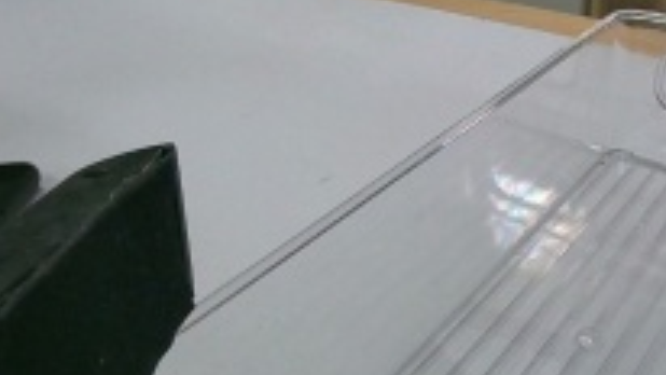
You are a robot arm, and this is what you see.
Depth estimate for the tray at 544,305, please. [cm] 24.8 centimetres.
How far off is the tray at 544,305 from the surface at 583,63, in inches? 4.0 inches.
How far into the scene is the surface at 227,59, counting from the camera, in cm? 48.3 centimetres.
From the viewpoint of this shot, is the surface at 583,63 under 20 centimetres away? No.
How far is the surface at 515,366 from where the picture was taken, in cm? 22.7 centimetres.
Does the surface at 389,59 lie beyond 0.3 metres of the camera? Yes.
